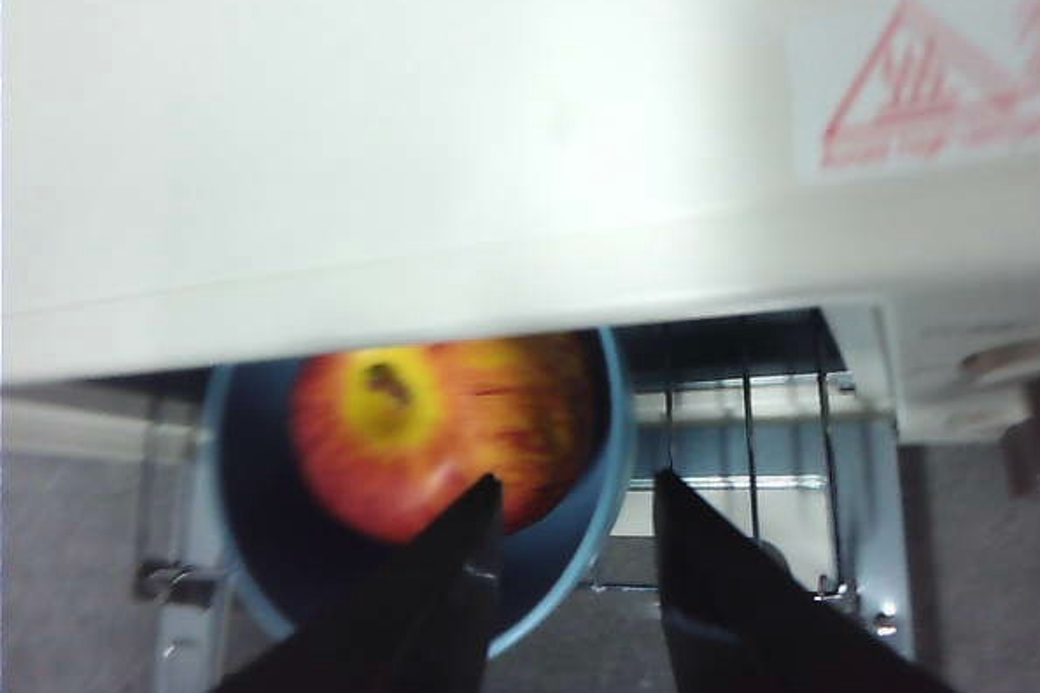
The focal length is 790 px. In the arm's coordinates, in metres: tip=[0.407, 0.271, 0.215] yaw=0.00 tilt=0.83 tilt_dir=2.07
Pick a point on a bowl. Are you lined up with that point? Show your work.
Bowl: pixel (265, 541)
Spot straight below the gripper: (792, 544)
Error right in the picture ≈ -0.108 m
Error up in the picture ≈ -0.003 m
Picture right, in the arm's axes = (cos(yaw), sin(yaw)) = (cos(0.00), sin(0.00)) = (1.000, 0.000)
Picture up, in the arm's axes = (-sin(yaw), cos(yaw)) = (0.000, 1.000)
Move = error right * picture right + error up * picture up = -0.108 * (1.000, 0.000) + (-0.003) * (0.000, 1.000) = (-0.108, -0.003) m
Target = tip + move = (0.407, 0.271) + (-0.108, -0.003) = (0.299, 0.268) m
Distance to move = sqrt((-0.108)^2 + (-0.003)^2) = 0.108 m
Lined up (within 0.02 m)? 0.108 >= 0.02, so no
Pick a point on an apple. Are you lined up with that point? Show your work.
Apple: pixel (440, 419)
Spot straight below the gripper: (792, 544)
Error right in the picture ≈ -0.050 m
Error up in the picture ≈ 0.022 m
Picture right, in the arm's axes = (cos(yaw), sin(yaw)) = (cos(0.00), sin(0.00)) = (1.000, 0.000)
Picture up, in the arm's axes = (-sin(yaw), cos(yaw)) = (0.000, 1.000)
Move = error right * picture right + error up * picture up = -0.050 * (1.000, 0.000) + 0.022 * (0.000, 1.000) = (-0.050, 0.022) m
Target = tip + move = (0.407, 0.271) + (-0.050, 0.022) = (0.357, 0.293) m
Distance to move = sqrt((-0.050)^2 + 0.022^2) = 0.055 m
Lined up (within 0.02 m)? 0.055 >= 0.02, so no
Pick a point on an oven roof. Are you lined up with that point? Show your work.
Oven roof: pixel (440, 102)
Spot straight below the gripper: (792, 544)
Error right in the picture ≈ -0.006 m
Error up in the picture ≈ 0.054 m
Picture right, in the arm's axes = (cos(yaw), sin(yaw)) = (cos(0.00), sin(0.00)) = (1.000, 0.000)
Picture up, in the arm's axes = (-sin(yaw), cos(yaw)) = (0.000, 1.000)
Move = error right * picture right + error up * picture up = -0.006 * (1.000, 0.000) + 0.054 * (0.000, 1.000) = (-0.006, 0.054) m
Target = tip + move = (0.407, 0.271) + (-0.006, 0.054) = (0.401, 0.325) m
Distance to move = sqrt((-0.006)^2 + 0.054^2) = 0.054 m
Lined up (within 0.02 m)? 0.054 >= 0.02, so no
